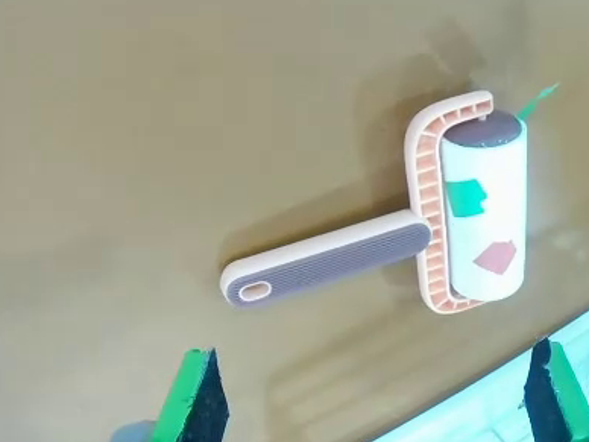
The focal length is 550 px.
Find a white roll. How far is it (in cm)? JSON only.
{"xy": [481, 152], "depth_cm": 26.1}
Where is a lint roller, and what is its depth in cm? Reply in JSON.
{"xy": [462, 225], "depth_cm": 29.0}
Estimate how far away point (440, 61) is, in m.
0.278
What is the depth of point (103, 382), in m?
0.284
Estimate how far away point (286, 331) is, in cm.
32.0
